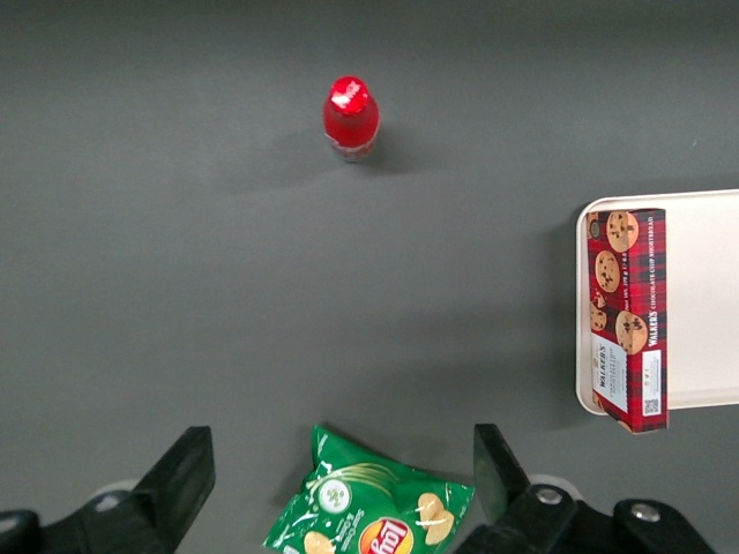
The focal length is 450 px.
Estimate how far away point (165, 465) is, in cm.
12.1
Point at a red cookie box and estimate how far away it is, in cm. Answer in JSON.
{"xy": [627, 253], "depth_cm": 44.2}
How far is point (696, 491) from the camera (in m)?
0.579
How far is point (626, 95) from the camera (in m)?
0.503
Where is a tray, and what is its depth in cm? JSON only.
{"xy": [701, 218], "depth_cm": 52.7}
